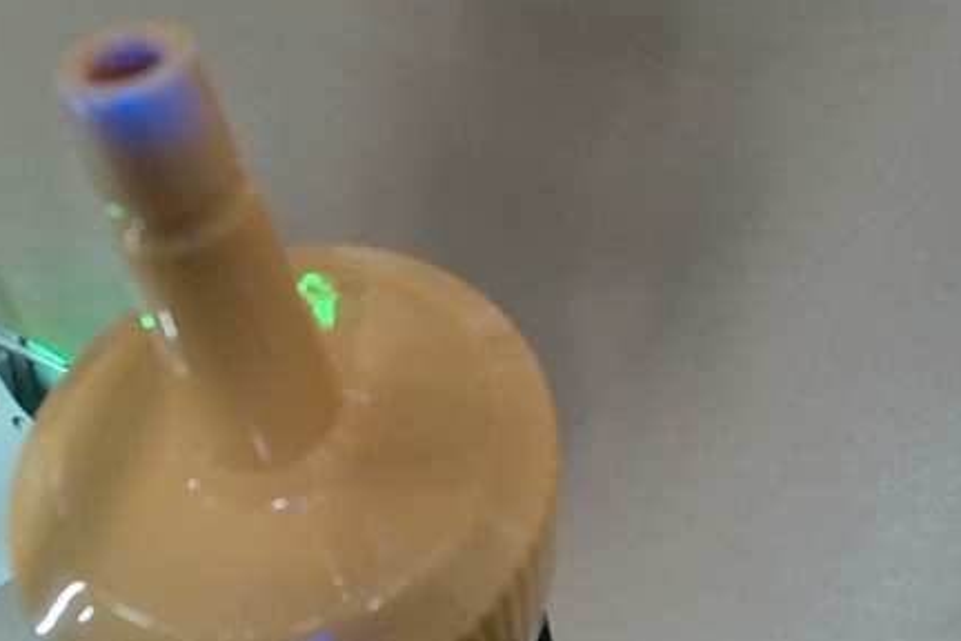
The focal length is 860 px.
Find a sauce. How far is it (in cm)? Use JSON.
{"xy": [283, 515], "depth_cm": 8.4}
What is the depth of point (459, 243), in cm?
34.0
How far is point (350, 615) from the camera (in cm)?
7.8
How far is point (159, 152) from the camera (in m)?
0.07
